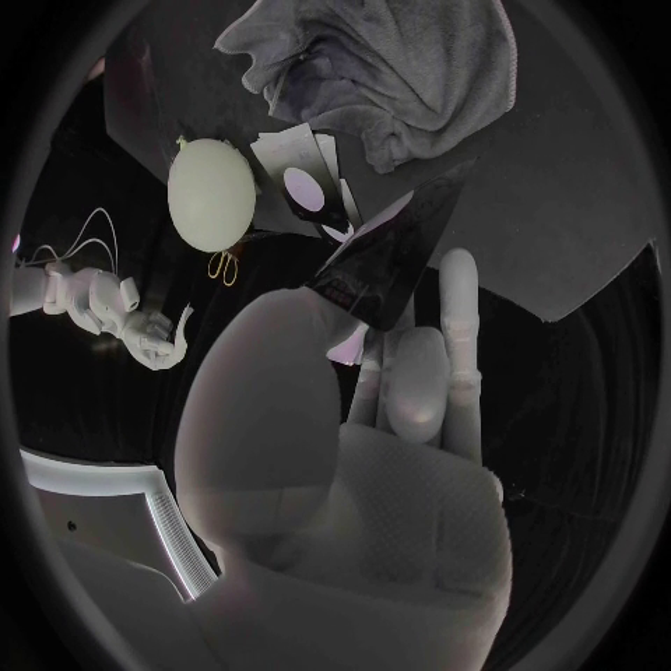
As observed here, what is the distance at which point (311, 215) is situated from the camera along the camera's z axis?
1.176ft

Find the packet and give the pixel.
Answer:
(386, 259)

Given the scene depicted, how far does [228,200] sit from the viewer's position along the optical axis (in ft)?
0.823

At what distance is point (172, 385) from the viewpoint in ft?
3.360

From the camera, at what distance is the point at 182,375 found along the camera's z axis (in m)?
1.018

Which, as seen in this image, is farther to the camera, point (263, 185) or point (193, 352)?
point (193, 352)

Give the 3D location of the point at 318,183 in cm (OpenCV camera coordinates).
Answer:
(-3.1, -19.9, 27.0)

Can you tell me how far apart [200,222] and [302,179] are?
7.02 inches

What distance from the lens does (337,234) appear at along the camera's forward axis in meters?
0.383

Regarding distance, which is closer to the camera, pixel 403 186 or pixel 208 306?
pixel 403 186

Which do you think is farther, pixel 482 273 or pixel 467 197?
pixel 482 273

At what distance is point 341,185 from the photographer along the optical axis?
10.26 inches

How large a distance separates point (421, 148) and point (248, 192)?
0.278m

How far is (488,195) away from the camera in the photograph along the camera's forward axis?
165 millimetres

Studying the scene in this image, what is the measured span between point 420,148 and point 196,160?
33.1 centimetres

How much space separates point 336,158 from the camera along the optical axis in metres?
0.220

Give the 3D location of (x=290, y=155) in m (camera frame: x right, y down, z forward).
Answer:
(-0.072, -0.222, 0.236)

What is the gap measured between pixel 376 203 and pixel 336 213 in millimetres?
84
